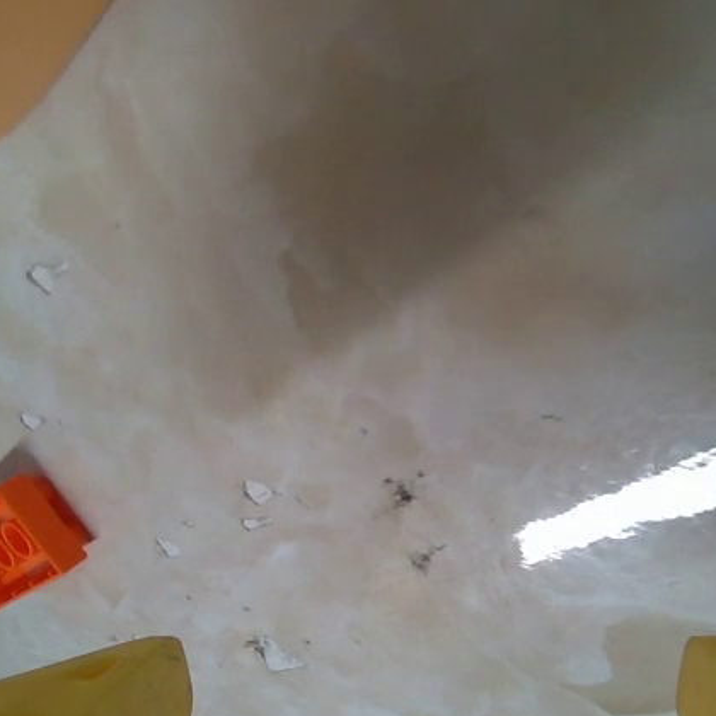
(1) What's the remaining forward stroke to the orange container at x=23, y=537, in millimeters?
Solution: 94 millimeters
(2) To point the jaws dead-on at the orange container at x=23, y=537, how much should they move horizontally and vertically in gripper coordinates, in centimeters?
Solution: left: 12.1 centimeters, then down: 4.6 centimeters
